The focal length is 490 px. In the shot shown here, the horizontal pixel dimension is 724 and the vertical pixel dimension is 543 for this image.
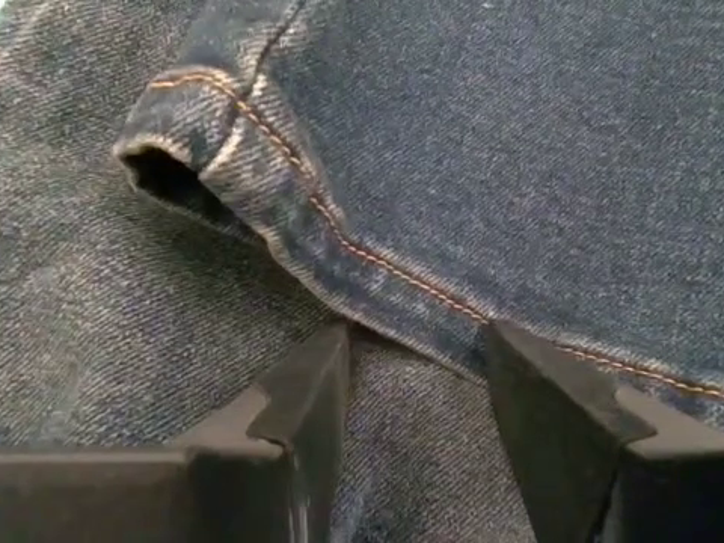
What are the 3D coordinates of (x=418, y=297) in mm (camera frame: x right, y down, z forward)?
(13, 6, 114)

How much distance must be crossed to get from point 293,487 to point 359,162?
0.247ft

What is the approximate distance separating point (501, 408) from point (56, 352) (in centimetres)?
9.1

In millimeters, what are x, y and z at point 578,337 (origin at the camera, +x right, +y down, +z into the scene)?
(53, 16, 120)

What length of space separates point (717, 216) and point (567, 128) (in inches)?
1.85

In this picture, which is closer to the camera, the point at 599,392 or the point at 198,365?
the point at 599,392

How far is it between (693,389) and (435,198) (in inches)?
3.14

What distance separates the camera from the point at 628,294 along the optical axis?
0.403ft

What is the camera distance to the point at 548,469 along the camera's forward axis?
76 millimetres

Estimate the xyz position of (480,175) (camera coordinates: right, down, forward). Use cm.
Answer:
(3.0, -2.4, 12.2)

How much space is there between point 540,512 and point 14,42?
0.140 meters

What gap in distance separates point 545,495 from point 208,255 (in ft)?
0.265

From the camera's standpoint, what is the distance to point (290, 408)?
0.068m

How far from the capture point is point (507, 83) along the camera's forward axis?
0.127 meters

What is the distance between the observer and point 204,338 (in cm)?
10.5

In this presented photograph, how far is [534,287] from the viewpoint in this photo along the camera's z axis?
12.0cm

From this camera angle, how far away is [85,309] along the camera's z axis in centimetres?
10.2

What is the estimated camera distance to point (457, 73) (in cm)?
12.5

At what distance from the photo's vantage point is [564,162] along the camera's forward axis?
0.415 ft

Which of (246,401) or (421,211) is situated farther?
(421,211)
